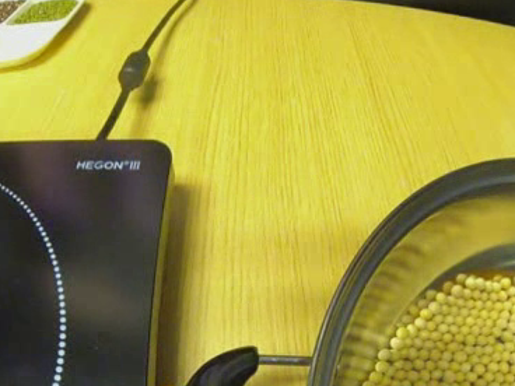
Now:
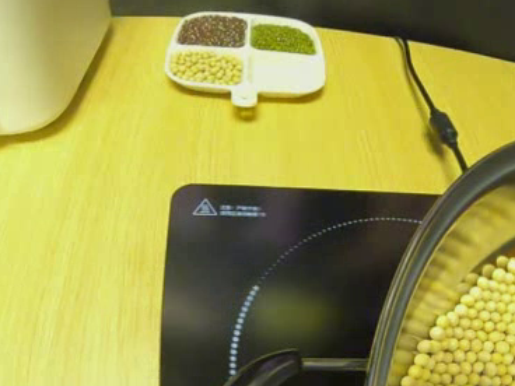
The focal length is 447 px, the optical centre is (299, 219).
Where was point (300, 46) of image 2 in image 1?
[55, 15]
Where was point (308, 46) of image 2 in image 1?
[63, 14]
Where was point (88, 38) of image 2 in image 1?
out of view
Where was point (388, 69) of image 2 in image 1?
[148, 22]
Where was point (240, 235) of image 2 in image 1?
out of view
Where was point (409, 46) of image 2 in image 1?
out of view
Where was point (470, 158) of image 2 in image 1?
[176, 105]
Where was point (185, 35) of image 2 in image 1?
out of view
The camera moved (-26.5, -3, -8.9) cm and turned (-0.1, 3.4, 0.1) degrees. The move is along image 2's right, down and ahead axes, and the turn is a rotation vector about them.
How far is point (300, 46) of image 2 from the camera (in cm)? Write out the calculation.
Same point in image 1: (55, 15)
Lens distortion: too large to triangulate
Depth by eye ≈ 43.3 cm
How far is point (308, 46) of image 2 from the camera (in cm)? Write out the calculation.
Same point in image 1: (63, 14)
Lens distortion: too large to triangulate
Depth by eye ≈ 43.6 cm
